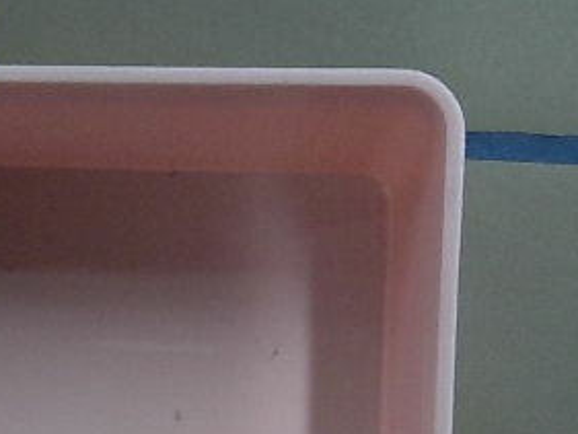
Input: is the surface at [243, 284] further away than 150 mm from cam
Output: Yes
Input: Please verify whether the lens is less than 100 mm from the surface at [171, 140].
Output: No
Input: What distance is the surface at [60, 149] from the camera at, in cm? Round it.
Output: I'd say 31 cm.
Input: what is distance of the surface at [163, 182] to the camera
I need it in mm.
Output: 332 mm from the camera.
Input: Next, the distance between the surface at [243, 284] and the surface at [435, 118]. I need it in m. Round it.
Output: roughly 0.12 m
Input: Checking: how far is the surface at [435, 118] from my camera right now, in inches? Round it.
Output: Around 9 in.
